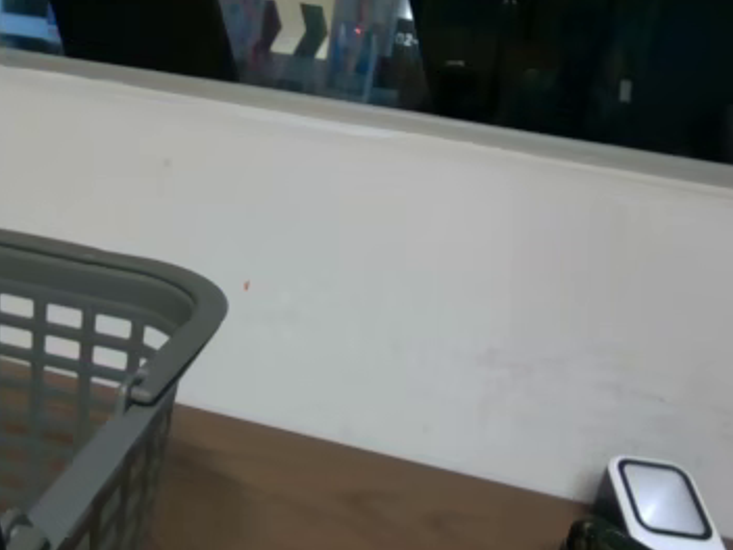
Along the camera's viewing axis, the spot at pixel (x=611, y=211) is 700 millimetres out.
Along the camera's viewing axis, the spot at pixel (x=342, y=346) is 765 millimetres out.
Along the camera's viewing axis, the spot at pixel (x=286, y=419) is 795 millimetres out.
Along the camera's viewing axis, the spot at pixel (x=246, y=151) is 720 millimetres out.
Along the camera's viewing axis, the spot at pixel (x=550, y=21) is 698 millimetres out.
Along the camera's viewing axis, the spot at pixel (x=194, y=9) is 722 millimetres out.
